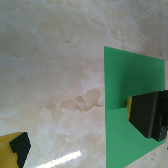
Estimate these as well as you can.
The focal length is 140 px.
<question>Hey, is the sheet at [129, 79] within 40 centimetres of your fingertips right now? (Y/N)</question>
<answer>Y</answer>
